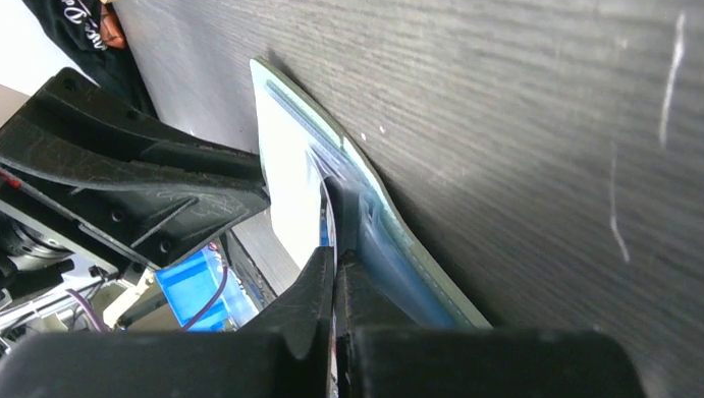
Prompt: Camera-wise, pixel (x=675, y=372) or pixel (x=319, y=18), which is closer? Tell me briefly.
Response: That would be pixel (x=675, y=372).

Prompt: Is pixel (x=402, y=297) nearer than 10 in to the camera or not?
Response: yes

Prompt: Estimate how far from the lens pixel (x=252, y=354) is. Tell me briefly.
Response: 1.5 in or so.

